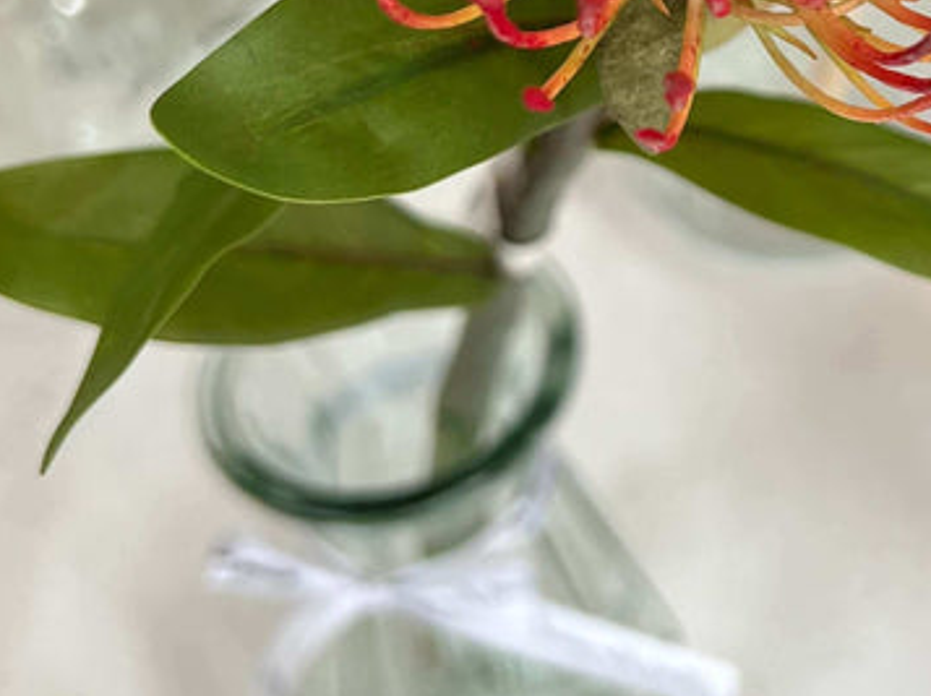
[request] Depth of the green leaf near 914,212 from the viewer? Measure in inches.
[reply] 13.3 inches
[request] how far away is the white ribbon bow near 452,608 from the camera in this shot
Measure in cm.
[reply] 39.9 centimetres
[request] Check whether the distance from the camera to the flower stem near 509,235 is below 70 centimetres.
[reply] yes
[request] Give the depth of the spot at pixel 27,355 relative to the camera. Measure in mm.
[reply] 480 millimetres
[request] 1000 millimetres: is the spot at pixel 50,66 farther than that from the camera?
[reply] no
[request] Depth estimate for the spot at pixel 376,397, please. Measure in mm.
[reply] 418 millimetres
